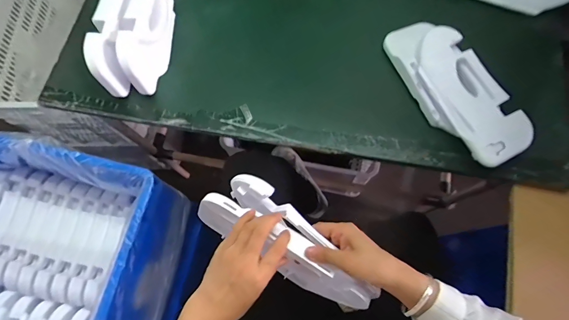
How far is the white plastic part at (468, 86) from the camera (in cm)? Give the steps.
Endpoints: (403, 27), (509, 159)
Real size ≈ 30.5 cm
Size in the image = √((509 − 403)² + (159 − 27)²) = 169 px
Focal length ≈ 320 px
Distance from the camera = focal length × real size ÷ size in the image = 320 × 30.5 ÷ 169 = 57.8 cm
